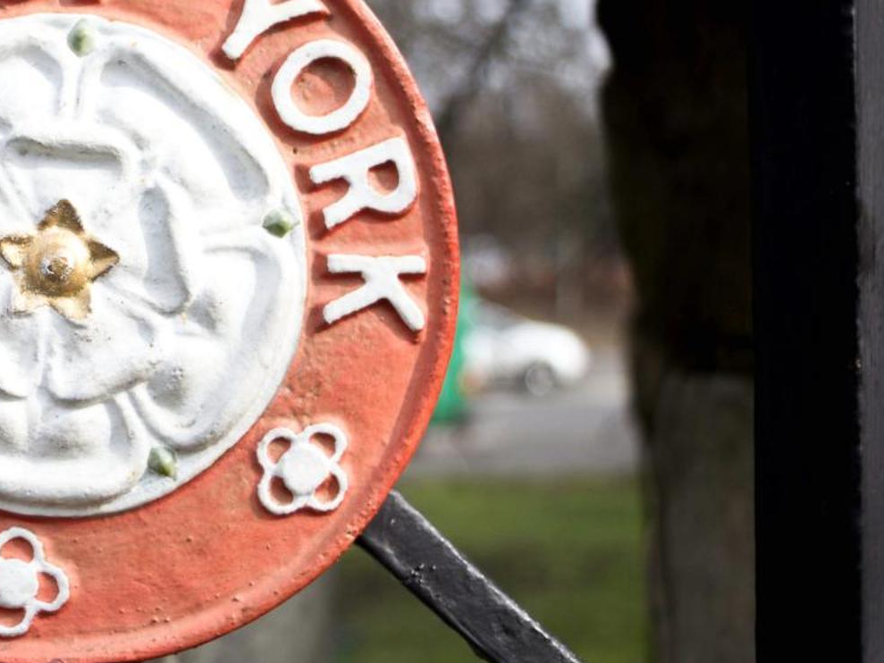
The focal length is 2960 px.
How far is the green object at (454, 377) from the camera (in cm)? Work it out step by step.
Opposite edges: (469, 290), (437, 426)
True size ≈ 29.6 cm
Size in pixels = √((469 − 437)² + (426 − 290)²) = 140 px
Depth = focal length × true size ÷ size in pixels = 2960 × 29.6 ÷ 140 = 625.8 cm
